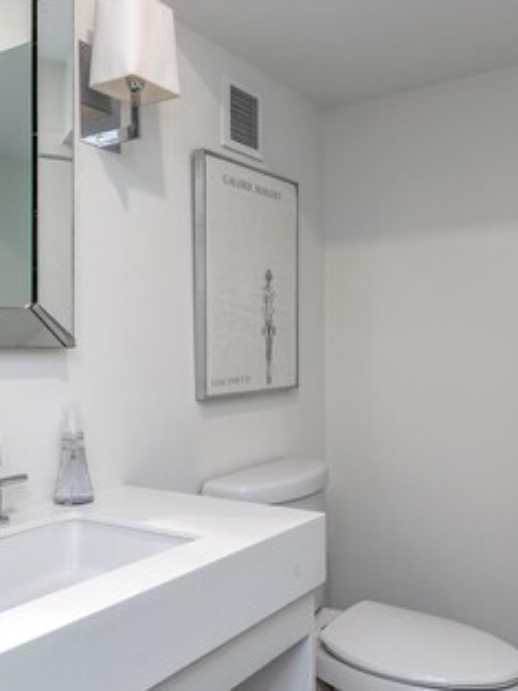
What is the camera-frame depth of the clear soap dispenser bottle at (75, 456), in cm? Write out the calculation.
Edge pixels: (73, 406), (73, 506)
Real size parallel to the image plane ≈ 19.4 cm
Size in the image = 506 − 406 = 100 px
Focal length ≈ 720 px
Distance from the camera = focal length × real size / size in the image = 720 × 19.4 / 100 = 139.7 cm
